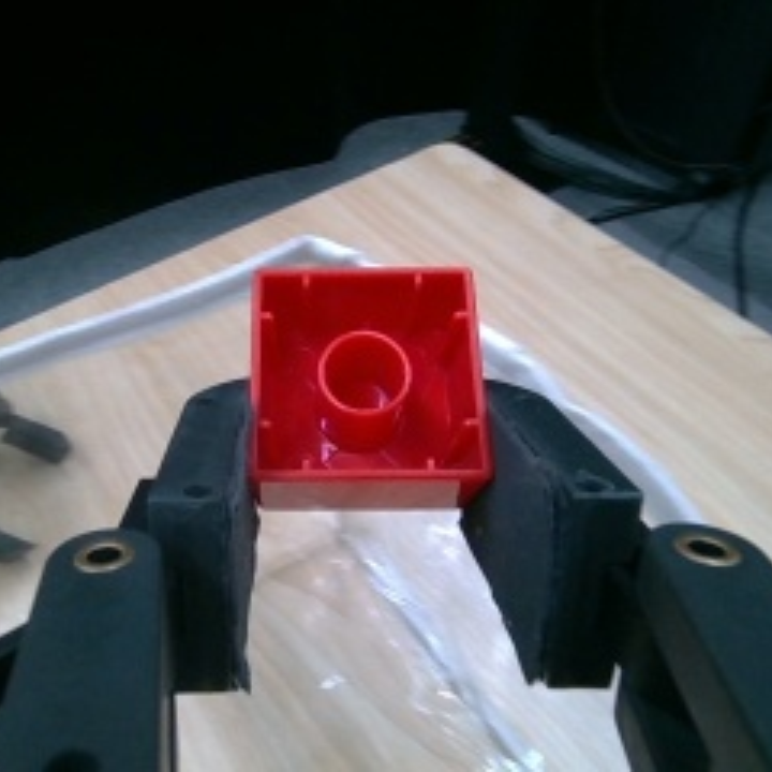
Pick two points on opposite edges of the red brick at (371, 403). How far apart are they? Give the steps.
Physical span ≈ 3.3 cm
Opposite edges: (371, 268), (371, 506)
Apparent span = 506 − 268 = 238 px
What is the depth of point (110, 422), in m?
0.457
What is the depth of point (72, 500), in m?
0.419
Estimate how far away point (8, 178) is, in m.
1.276
